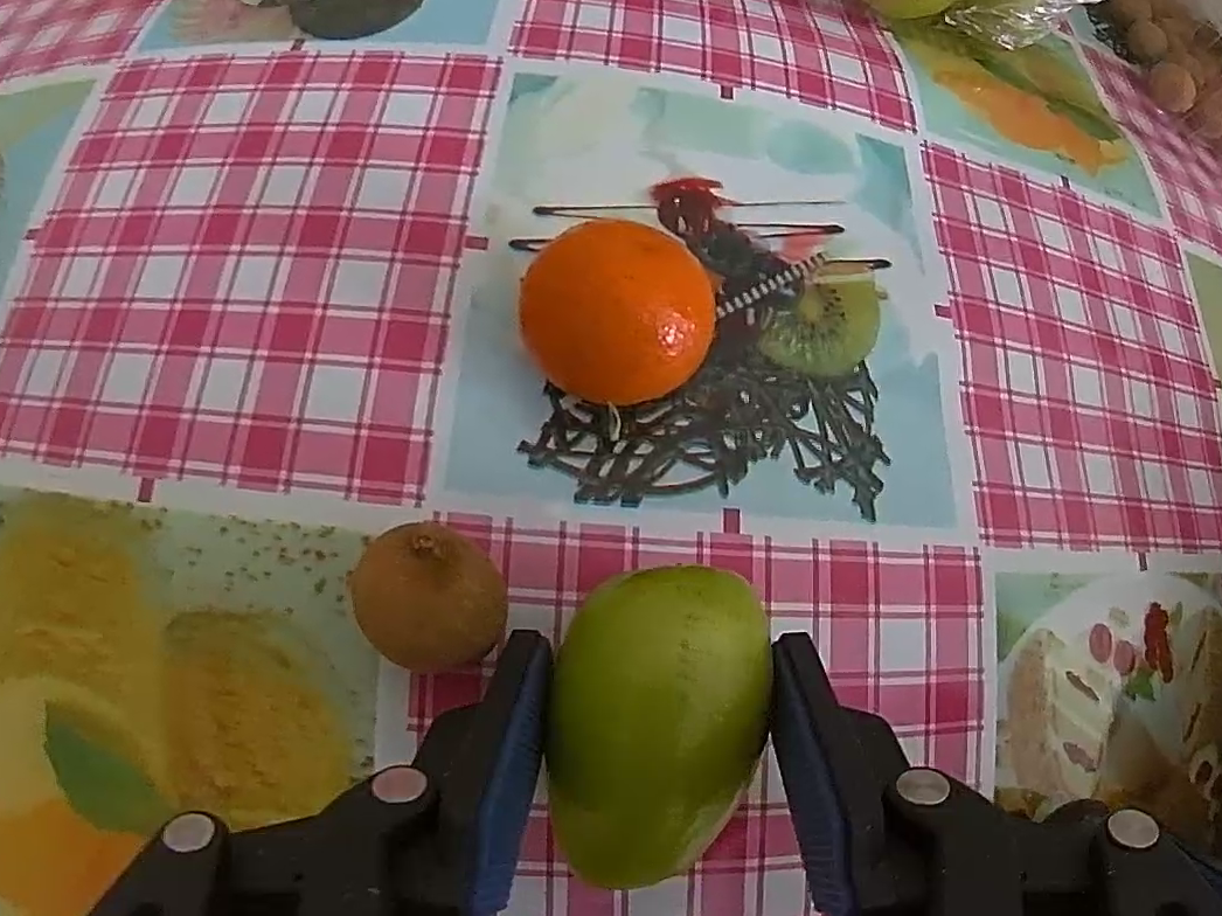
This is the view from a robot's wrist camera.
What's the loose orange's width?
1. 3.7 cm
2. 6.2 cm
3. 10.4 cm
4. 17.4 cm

1

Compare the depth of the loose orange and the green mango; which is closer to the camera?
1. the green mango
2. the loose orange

1

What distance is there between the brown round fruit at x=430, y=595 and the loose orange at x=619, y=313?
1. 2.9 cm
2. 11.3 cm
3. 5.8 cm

3

